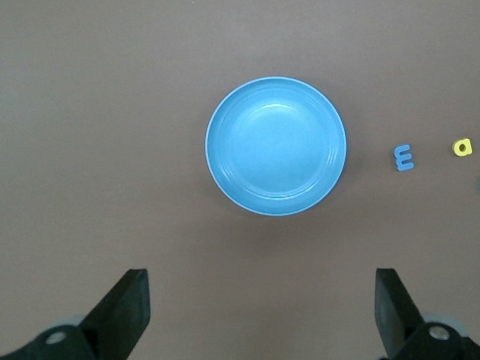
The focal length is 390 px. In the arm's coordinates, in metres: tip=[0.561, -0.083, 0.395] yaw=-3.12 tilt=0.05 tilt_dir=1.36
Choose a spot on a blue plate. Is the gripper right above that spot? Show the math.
Blue plate: pixel (277, 137)
Spot straight below the gripper: (284, 137)
Error right in the image: about -0.010 m
Error up in the image: about -0.001 m
Image right, in the arm's axes = (cos(yaw), sin(yaw)) = (cos(-3.12), sin(-3.12)) = (-1.000, -0.022)
Image up, in the arm's axes = (-sin(yaw), cos(yaw)) = (0.022, -1.000)
Move = error right * image right + error up * image up = -0.010 * (-1.000, -0.022) + (-0.001) * (0.022, -1.000) = (0.010, 0.001) m
Goal = tip + move = (0.561, -0.083) + (0.010, 0.001) = (0.571, -0.082) m
Length of the move = sqrt(0.010^2 + 0.001^2) = 0.010 m
Lined up (within 0.02 m)? 0.010 < 0.02, so yes
